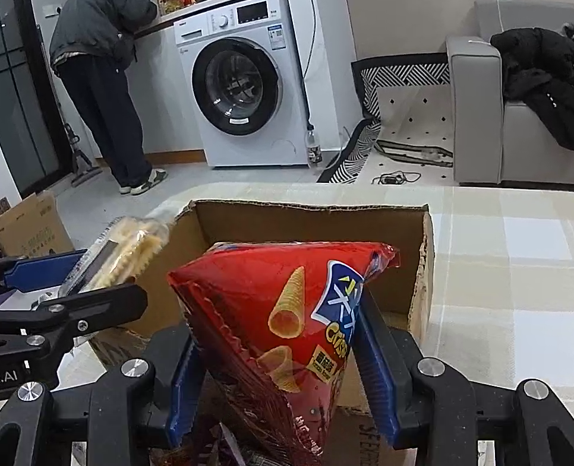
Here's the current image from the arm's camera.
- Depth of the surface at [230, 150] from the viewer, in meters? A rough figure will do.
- around 2.10 meters
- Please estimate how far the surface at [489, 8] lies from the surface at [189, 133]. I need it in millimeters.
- around 1958 millimeters
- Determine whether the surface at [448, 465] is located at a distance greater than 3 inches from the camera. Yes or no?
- no
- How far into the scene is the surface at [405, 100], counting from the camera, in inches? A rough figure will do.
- around 79 inches
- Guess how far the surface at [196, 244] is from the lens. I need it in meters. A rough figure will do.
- around 0.33 meters
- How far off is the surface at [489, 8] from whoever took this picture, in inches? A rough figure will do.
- around 55 inches
